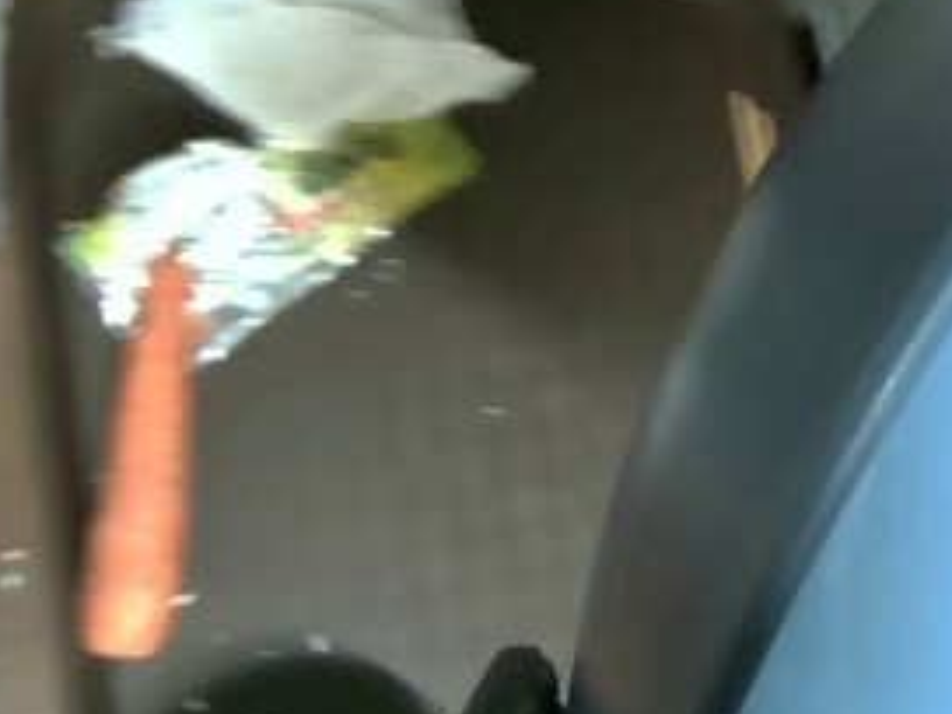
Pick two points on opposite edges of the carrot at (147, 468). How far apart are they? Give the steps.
Actual size ≈ 12.7 cm
Edge pixels: (121, 655), (178, 256)
Size in the image = √((178 - 121)² + (655 - 256)²) = 403 px
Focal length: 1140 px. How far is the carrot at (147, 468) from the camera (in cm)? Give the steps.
Distance = focal length · actual size / size in the image = 1140 · 12.7 / 403 = 35.9 cm
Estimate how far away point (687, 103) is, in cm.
46.3
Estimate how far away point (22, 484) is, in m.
0.366
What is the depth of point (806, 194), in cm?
7.3
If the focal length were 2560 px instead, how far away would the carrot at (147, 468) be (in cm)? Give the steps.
Distance = focal length · actual size / size in the image = 2560 · 12.7 / 403 = 80.7 cm
